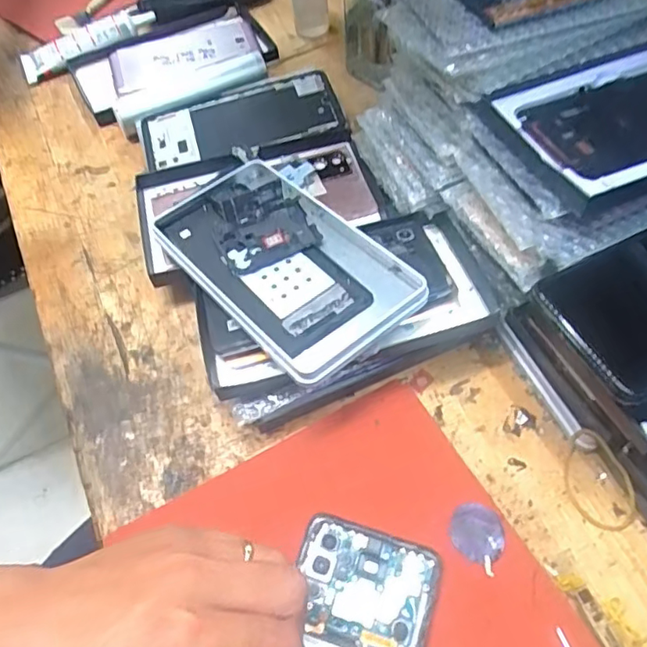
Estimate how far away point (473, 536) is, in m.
0.309
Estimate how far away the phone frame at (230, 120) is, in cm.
47.1
